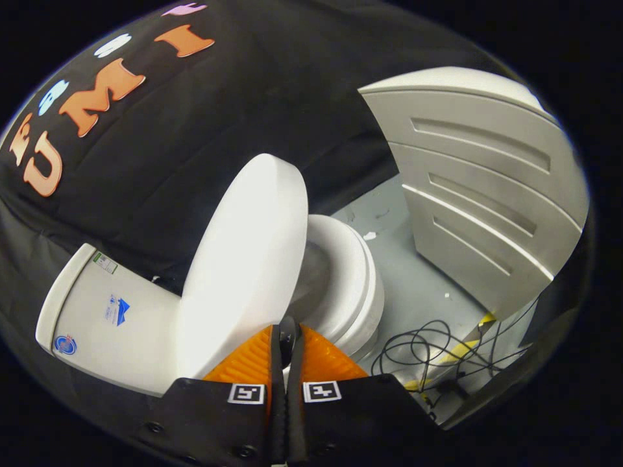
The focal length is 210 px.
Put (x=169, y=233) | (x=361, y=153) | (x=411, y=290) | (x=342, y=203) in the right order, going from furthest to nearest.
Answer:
(x=342, y=203)
(x=361, y=153)
(x=169, y=233)
(x=411, y=290)

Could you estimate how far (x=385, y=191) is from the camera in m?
1.081

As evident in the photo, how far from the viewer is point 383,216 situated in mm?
958

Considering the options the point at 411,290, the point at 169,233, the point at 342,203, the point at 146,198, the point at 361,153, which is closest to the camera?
the point at 411,290

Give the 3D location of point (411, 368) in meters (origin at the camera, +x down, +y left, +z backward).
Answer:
(0.440, -0.314, -0.445)

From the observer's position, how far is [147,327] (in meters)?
0.344

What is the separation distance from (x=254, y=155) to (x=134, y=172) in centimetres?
55.5

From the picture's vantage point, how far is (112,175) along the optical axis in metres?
0.590

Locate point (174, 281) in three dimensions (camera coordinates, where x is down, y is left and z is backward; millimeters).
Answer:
(332, 830, -1071)

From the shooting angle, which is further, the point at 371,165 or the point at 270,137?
the point at 371,165

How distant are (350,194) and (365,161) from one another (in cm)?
24.2

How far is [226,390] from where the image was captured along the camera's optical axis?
5.5 centimetres

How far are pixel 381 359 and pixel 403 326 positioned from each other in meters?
0.136

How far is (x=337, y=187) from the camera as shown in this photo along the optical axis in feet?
3.736

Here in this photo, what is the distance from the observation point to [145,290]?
0.427 m

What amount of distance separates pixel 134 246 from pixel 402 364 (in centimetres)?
131.5

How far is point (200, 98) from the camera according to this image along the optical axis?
60.9cm

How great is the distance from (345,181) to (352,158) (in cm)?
15.2

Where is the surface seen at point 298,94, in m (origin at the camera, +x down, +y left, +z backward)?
(-0.725, 0.033, -0.764)

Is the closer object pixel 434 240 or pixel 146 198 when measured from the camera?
pixel 434 240

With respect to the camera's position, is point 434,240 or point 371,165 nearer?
point 434,240

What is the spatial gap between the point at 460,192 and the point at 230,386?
429 millimetres

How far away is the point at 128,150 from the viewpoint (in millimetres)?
576
